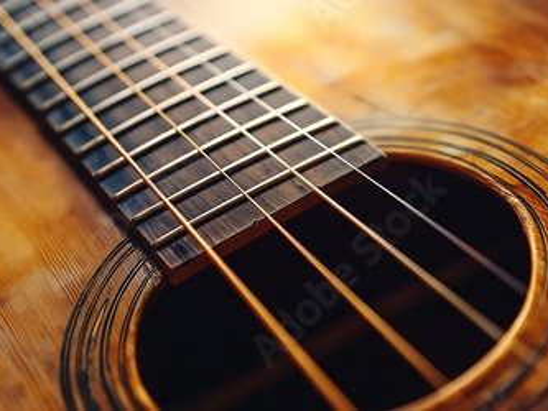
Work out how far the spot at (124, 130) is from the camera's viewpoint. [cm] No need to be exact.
Around 21 cm
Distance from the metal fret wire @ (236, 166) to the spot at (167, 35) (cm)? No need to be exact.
Around 6 cm
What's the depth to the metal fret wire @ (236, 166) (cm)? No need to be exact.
Around 20 cm
